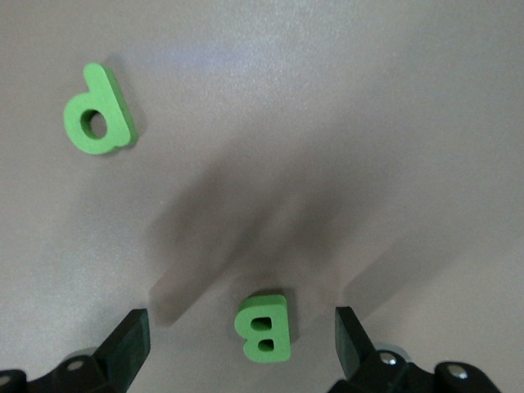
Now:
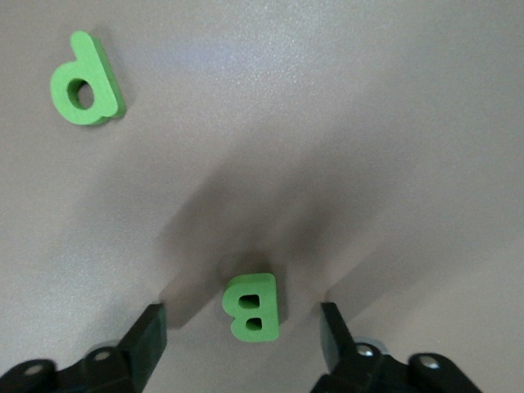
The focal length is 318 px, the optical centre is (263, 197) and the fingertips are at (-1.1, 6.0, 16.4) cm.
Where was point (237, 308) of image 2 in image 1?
[250, 330]
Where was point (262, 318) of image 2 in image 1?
[274, 340]
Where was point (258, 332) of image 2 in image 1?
[270, 353]
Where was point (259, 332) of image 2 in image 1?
[271, 353]
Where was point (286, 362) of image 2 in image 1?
[297, 380]
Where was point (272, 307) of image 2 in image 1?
[284, 329]
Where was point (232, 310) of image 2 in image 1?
[244, 332]
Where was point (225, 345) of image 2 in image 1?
[237, 364]
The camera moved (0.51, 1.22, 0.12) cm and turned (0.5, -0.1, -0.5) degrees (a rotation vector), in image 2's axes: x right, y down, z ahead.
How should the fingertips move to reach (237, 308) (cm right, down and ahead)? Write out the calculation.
Match in image 1: (250, 330)
Lens distortion: small
With the camera's turn undone = (250, 330) rotated by (-0.5, 0.1, 0.5) degrees = (249, 333)
Shift in y = 333 - 308 = 25 px
Pixels from centre = 333 - 197 = 136 px
Depth = (focal length * move down - pixels from centre * move ahead) / shift = (318 * 1.22 - 136 * 0.12) / 25 = (387.96 - 16.32) / 25 = 371.64 / 25 = 14.9 cm
Right of the camera = (x - centre x) * depth / focal length = (237 - 263) * 14.9 / 318 = -1.2 cm
Down from the camera = (y - centre y) * depth / focal length = (308 - 197) * 14.9 / 318 = 5.2 cm
From the fingertips = (right, down, depth) - fingertips = (-1.2, 5.2, 14.9) - (-1.1, 6.0, 16.4) = (-0.1, -0.8, -1.5) cm
If I closed now, would that point be between the fingertips? yes
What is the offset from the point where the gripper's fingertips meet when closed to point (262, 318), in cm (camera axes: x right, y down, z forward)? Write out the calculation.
Match in image 1: (274, 340)
Lens distortion: small
With the camera's turn undone = (274, 340) rotated by (-0.5, 0.1, 0.5) degrees = (273, 343)
Shift in y = 343 - 318 = 25 px
Pixels from centre = 343 - 197 = 146 px
Depth = (focal length * move down - pixels from centre * move ahead) / shift = (318 * 1.22 - 146 * 0.12) / 25 = (387.96 - 17.52) / 25 = 370.44 / 25 = 14.8 cm
Right of the camera = (x - centre x) * depth / focal length = (262 - 263) * 14.8 / 318 = 0.0 cm
Down from the camera = (y - centre y) * depth / focal length = (318 - 197) * 14.8 / 318 = 5.6 cm
From the fingertips = (right, down, depth) - fingertips = (0.0, 5.6, 14.8) - (-1.1, 6.0, 16.4) = (1.1, -0.4, -1.6) cm
If I closed now, would that point be between the fingertips? yes
